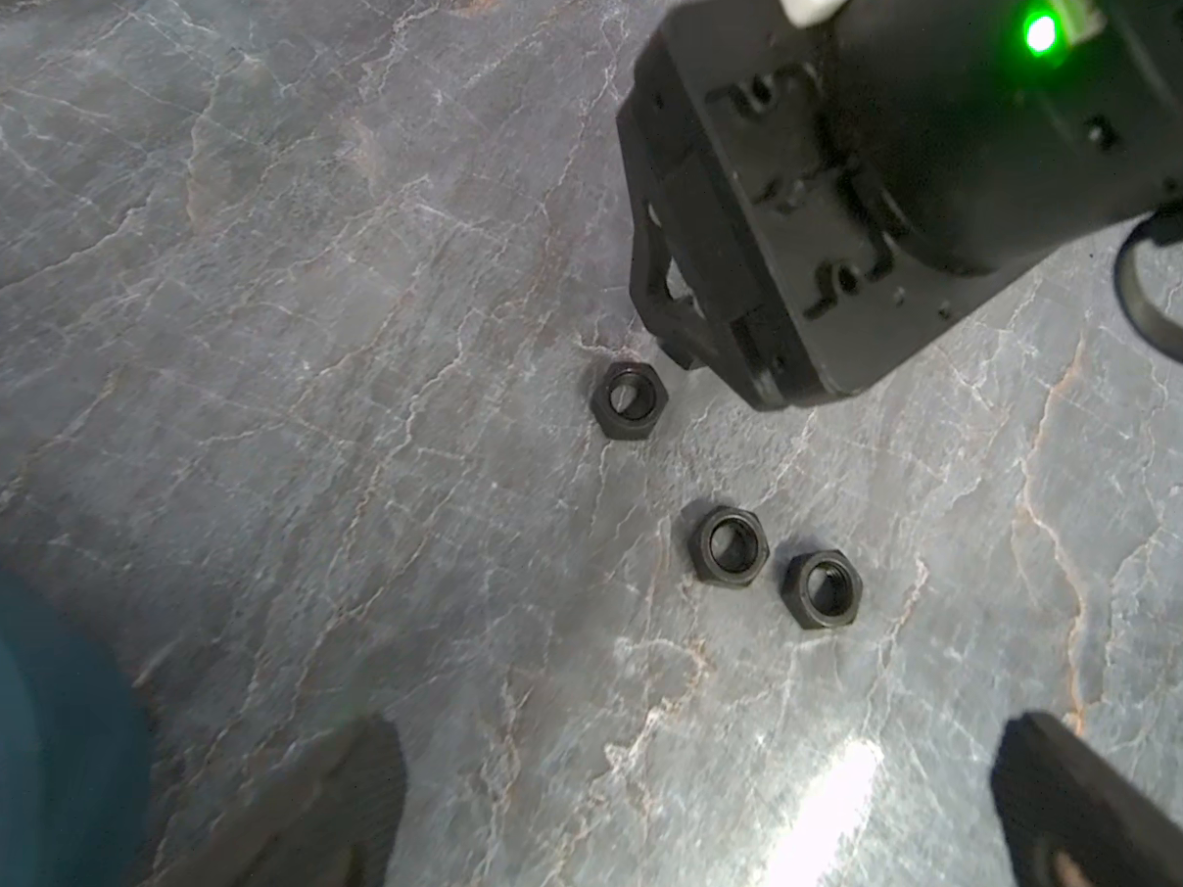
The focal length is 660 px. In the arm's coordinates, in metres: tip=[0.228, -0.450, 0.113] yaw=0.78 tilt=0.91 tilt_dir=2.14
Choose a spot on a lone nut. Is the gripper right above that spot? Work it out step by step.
Lone nut: at (626, 400)
Where the gripper would land: (598, 715)
Gap right in the image ~ 0.004 m
Gap up in the image ~ 0.084 m
Image right, in the arm's axes = (cos(yaw), sin(yaw)) = (cos(0.78), sin(0.78)) = (0.711, 0.703)
Image up, in the arm's axes = (-sin(yaw), cos(yaw)) = (-0.703, 0.711)
Move = gap right * image right + gap up * image up = 0.004 * (0.711, 0.703) + 0.084 * (-0.703, 0.711) = (-0.056, 0.063) m
Goal = tip + move = (0.228, -0.450) + (-0.056, 0.063) = (0.172, -0.387) m
Distance to move = sqrt((-0.056)**2 + 0.063**2) = 0.084 m
Lined up (within 0.02 m)? 0.084 >= 0.02, so no
